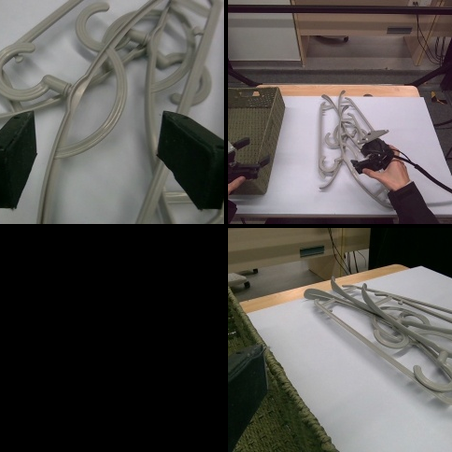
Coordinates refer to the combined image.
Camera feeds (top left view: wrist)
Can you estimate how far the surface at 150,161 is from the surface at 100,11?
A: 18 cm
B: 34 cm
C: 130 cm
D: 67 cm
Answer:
A
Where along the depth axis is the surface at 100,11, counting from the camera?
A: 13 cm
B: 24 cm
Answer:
B
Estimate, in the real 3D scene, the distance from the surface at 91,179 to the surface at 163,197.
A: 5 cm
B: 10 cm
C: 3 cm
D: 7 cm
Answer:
D
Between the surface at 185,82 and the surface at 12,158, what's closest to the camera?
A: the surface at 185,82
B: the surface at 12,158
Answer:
B
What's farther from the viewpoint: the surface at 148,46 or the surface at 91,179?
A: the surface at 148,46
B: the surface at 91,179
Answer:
A
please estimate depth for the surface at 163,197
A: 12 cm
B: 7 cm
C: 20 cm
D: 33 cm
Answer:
C
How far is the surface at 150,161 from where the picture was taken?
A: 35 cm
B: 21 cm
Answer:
B
